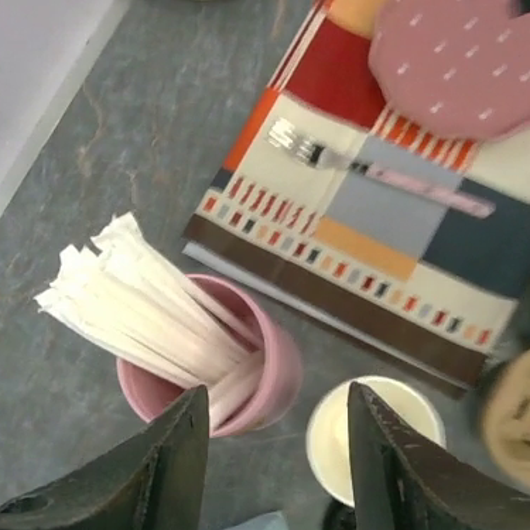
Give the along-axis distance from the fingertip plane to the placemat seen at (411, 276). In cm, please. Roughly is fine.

27

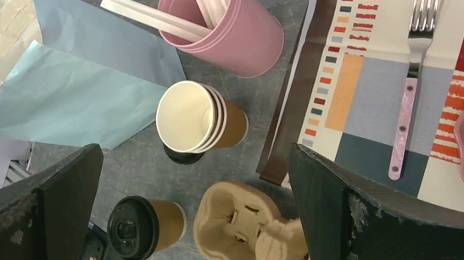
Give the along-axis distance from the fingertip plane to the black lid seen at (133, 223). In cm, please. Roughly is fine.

9

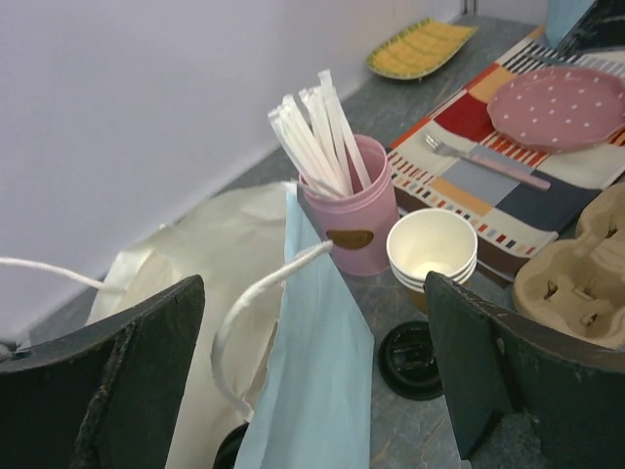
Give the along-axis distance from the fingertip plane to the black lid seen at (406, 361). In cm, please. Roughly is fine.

8

